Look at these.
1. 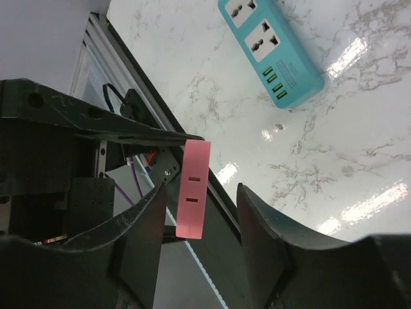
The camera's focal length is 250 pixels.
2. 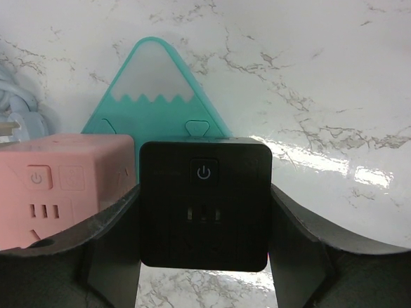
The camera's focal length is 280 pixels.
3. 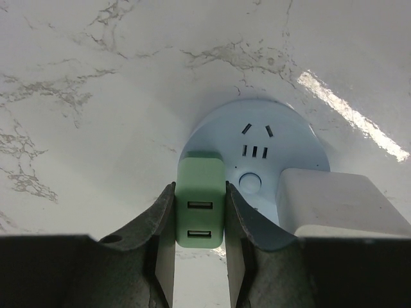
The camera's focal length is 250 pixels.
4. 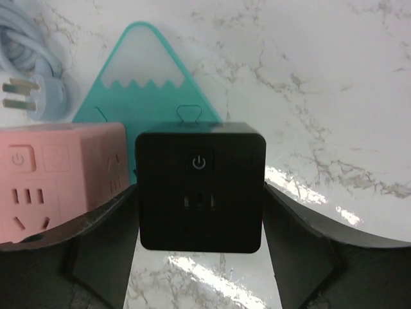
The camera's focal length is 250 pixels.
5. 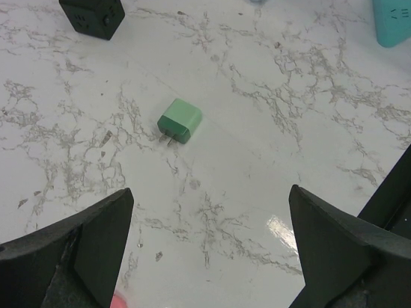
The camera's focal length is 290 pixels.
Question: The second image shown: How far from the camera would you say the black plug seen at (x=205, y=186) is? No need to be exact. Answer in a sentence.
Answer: The depth at the black plug seen at (x=205, y=186) is 123mm.

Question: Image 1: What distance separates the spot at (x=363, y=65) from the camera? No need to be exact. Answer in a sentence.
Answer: Relative to the camera, the spot at (x=363, y=65) sits at a depth of 245mm.

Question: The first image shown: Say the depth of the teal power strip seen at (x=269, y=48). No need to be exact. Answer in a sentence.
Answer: Looking through the camera, the teal power strip seen at (x=269, y=48) is about 274mm away.

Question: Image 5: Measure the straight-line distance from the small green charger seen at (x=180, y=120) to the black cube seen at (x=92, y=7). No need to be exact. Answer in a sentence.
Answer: The Euclidean distance from the small green charger seen at (x=180, y=120) to the black cube seen at (x=92, y=7) measures 205mm.

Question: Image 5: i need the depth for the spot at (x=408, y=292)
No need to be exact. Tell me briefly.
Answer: The camera is separated from the spot at (x=408, y=292) by 54mm.

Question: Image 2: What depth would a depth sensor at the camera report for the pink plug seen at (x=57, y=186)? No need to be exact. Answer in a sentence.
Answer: The camera's distance to the pink plug seen at (x=57, y=186) comes out to 143mm.

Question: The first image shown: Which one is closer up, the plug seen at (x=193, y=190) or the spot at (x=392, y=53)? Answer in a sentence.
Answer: In the comparison between the plug seen at (x=193, y=190) and the spot at (x=392, y=53), the closer to the camera is the plug seen at (x=193, y=190).

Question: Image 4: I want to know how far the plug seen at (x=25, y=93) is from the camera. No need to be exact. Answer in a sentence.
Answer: The distance between the lens and the plug seen at (x=25, y=93) is 190mm.

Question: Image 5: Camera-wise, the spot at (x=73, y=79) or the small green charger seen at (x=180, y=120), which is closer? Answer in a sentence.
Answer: Of the two, the spot at (x=73, y=79) and the small green charger seen at (x=180, y=120), the one nearest the camera is the small green charger seen at (x=180, y=120).

